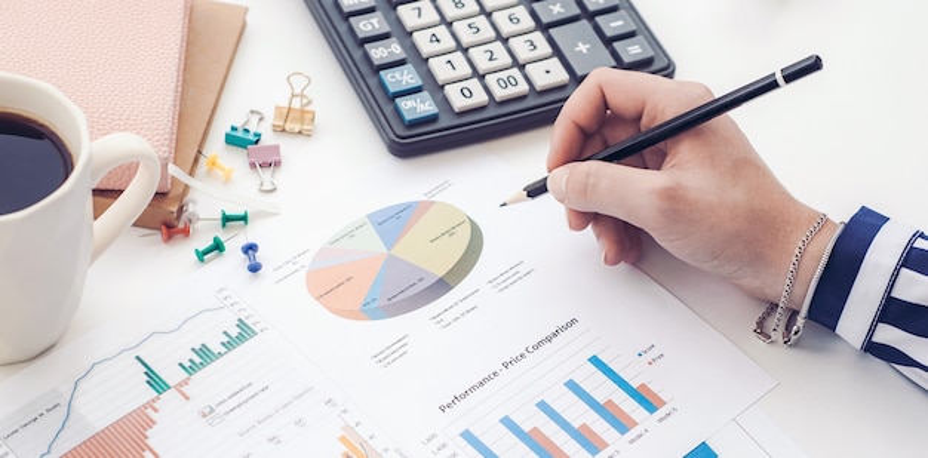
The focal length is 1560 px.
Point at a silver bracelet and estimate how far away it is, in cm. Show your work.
Location: (786, 288)
Edges: (762, 340), (820, 214)
Size in pixels = sqrt((820 - 762)^2 + (340 - 214)^2) = 139 px
True size: about 6.7 cm
Distance from the camera = focal length * true size / size in pixels = 1560 * 6.7 / 139 = 75.2 cm
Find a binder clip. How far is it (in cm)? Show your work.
Location: (295, 108)
Edges: (292, 132), (301, 73)
Size in pixels = sqrt((301 - 292)^2 + (132 - 73)^2) = 60 px
True size: about 3.1 cm
Distance from the camera = focal length * true size / size in pixels = 1560 * 3.1 / 60 = 80.6 cm
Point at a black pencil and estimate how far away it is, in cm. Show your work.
Location: (687, 120)
Edges: (503, 203), (820, 58)
Size in pixels = sqrt((820 - 503)^2 + (203 - 58)^2) = 349 px
True size: about 16.5 cm
Distance from the camera = focal length * true size / size in pixels = 1560 * 16.5 / 349 = 73.8 cm
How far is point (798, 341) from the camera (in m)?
0.75
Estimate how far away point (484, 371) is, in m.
0.72
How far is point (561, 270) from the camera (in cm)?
76.6
